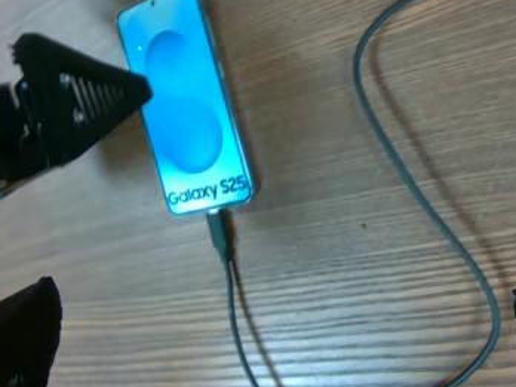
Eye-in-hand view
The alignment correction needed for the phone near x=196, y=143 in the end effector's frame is 6.3 centimetres left and 6.4 centimetres down.
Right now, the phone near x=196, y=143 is 22.7 centimetres from the gripper tips.
